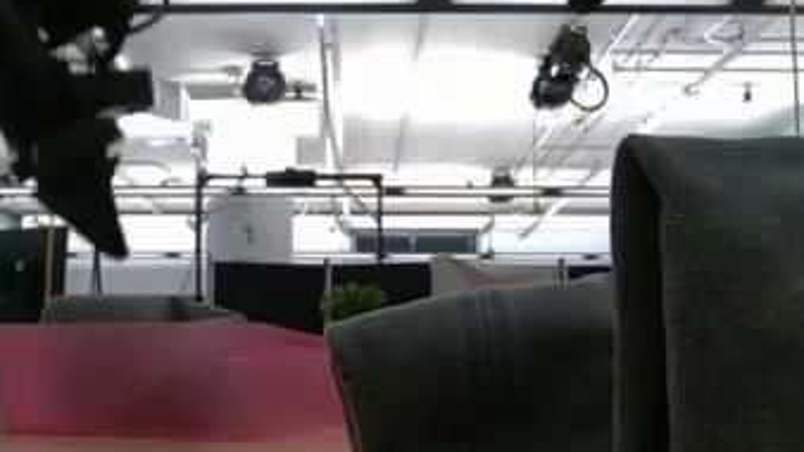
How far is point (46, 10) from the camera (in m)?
0.54
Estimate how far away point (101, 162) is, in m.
0.53
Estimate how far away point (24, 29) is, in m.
0.52
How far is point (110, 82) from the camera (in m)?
0.55
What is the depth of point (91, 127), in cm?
48.1
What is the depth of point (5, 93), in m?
0.52
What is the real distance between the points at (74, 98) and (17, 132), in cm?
4.5
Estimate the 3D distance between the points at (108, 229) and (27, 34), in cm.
14.0
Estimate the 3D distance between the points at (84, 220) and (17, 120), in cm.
7.9
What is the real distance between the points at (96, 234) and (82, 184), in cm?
3.6
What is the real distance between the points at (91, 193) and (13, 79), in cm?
8.9
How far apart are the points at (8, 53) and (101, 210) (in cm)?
11.8
